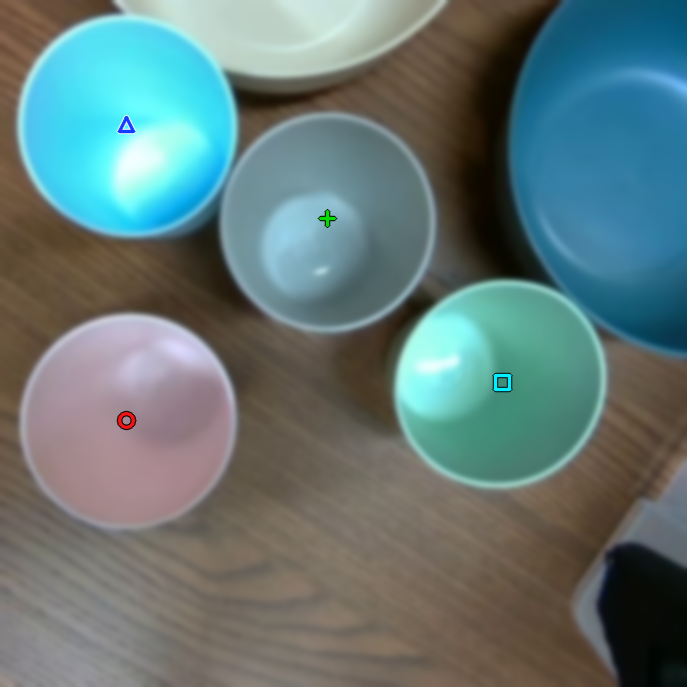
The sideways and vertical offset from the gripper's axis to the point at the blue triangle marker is 8.2 centimeters left and 3.9 centimeters up.
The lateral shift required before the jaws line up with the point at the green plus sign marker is 1.1 centimeters right.
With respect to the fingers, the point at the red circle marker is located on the left.
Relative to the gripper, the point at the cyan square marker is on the right.
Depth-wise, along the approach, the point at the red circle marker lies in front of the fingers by 17.6 centimeters.
